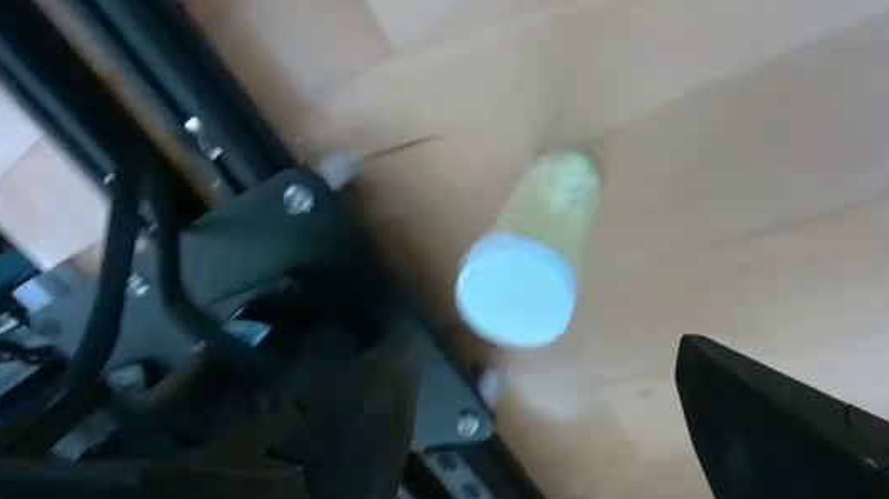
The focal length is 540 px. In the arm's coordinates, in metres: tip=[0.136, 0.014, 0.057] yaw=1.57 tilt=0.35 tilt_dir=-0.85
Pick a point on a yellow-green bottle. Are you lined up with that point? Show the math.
Yellow-green bottle: at (531, 252)
Going straight down, the gripper lands at: (565, 314)
Error right in the image ≈ -0.009 m
Error up in the image ≈ 0.013 m
Image right, in the arm's axes = (cos(yaw), sin(yaw)) = (cos(1.57), sin(1.57)) = (0.001, 1.000)
Image up, in the arm's axes = (-sin(yaw), cos(yaw)) = (-1.000, 0.001)
Move = error right × image right + error up × image up = -0.009 × (0.001, 1.000) + 0.013 × (-1.000, 0.001) = (-0.013, -0.009) m
Target = tip + move = (0.136, 0.014) + (-0.013, -0.009) = (0.123, 0.005) m
Distance to move = √((-0.013)² + (-0.009)²) = 0.016 m
Lined up (within 0.02 m)? 0.016 < 0.02, so yes
